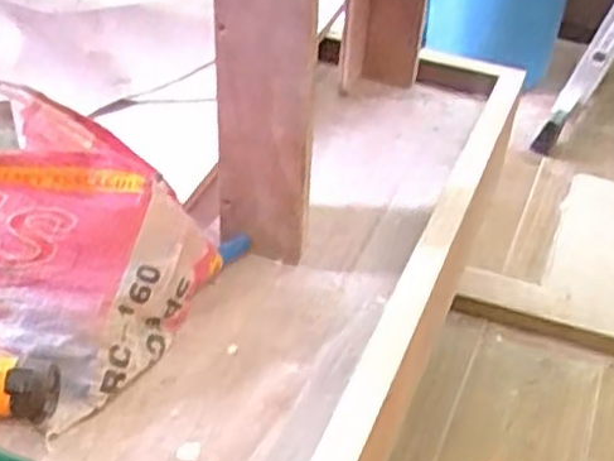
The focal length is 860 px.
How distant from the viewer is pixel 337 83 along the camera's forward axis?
4.474 ft

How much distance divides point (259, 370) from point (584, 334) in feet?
2.590

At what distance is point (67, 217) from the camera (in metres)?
0.817

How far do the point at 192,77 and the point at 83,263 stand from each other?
478mm

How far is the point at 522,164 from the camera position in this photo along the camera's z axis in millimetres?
1913

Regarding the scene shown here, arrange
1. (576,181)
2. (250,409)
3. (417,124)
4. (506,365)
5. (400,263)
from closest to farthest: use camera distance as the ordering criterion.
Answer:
(250,409)
(400,263)
(417,124)
(506,365)
(576,181)

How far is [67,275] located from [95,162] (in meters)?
0.140

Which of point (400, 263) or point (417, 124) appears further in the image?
point (417, 124)

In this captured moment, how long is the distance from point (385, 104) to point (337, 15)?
16.4 centimetres

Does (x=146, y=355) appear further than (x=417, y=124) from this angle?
No

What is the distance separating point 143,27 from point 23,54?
0.631 ft

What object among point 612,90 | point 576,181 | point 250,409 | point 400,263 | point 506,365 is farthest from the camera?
point 612,90

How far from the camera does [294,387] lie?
84.4 centimetres

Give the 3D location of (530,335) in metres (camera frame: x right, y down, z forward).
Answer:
(0.383, 0.180, 1.466)

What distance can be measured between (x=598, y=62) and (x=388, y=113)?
100.1 centimetres

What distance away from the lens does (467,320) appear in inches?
59.09

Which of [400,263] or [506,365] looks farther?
[506,365]

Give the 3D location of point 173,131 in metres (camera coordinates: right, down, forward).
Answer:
(-0.188, -0.138, 1.215)

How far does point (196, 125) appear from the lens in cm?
119.9

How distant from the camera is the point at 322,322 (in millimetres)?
917

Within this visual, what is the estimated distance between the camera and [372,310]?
0.934 m

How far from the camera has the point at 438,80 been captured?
1.431 m

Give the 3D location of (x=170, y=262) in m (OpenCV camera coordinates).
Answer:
(-0.134, 0.031, 0.843)
